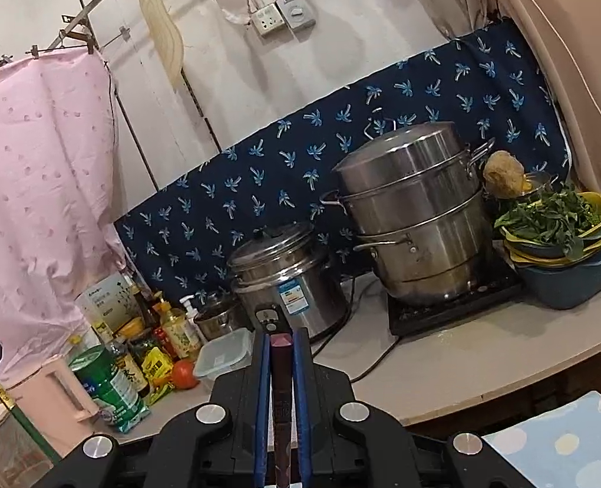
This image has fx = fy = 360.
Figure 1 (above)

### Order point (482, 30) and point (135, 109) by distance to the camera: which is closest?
Closer: point (482, 30)

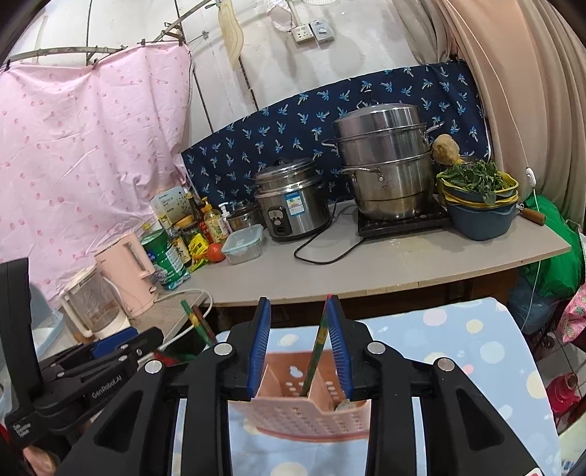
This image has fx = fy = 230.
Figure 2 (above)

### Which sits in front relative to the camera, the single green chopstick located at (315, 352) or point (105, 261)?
The single green chopstick located at (315, 352) is nearer the lens.

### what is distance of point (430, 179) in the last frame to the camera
I'd say 23.0 in.

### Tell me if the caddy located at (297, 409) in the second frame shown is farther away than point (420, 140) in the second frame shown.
No.

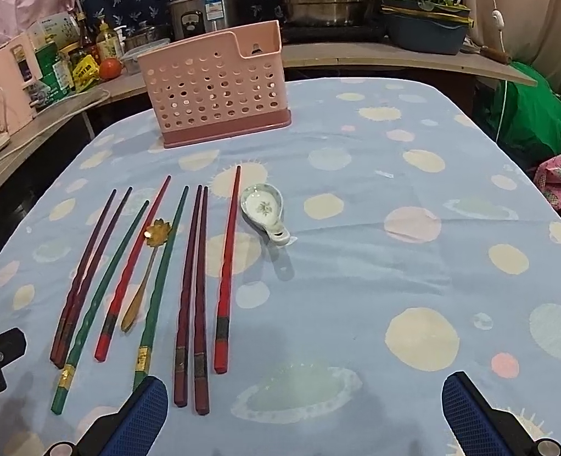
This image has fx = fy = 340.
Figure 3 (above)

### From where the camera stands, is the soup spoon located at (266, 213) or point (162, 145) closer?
It looks like the soup spoon located at (266, 213) is nearer.

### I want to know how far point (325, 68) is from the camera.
I'd estimate 26.9 in.

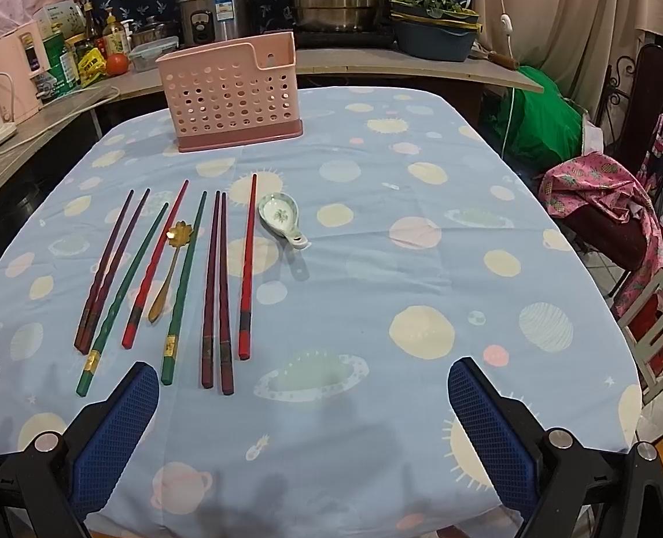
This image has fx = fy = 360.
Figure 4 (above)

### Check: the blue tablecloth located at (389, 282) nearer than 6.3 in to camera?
No.

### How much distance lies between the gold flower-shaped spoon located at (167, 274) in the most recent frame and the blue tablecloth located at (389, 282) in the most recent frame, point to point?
Best guess: 7.6 in.

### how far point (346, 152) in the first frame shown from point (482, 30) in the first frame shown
21.1 in or so.

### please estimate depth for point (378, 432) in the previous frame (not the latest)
The camera is 5.9 in from point (378, 432) in the previous frame (not the latest).

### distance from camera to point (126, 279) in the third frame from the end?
I'd say 23.1 in.

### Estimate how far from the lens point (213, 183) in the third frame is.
I'd estimate 14.3 in.

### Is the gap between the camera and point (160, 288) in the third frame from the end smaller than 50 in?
Yes.

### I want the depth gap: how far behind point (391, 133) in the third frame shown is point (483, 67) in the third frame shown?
I'd say 9.5 in.

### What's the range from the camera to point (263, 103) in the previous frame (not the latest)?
17.1 in, roughly.

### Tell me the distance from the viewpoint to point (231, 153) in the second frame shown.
The depth is 41.3 in.

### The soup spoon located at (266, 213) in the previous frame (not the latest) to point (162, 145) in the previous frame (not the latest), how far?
It comes to 10.7 in.

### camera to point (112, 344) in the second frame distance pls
6.1 in or so.

